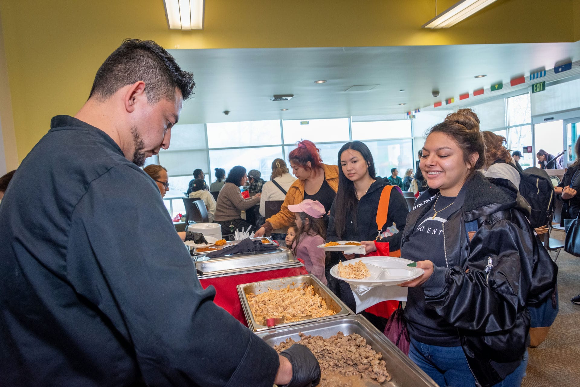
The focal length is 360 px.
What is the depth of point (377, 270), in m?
1.27
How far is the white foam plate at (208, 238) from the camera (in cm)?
276.2
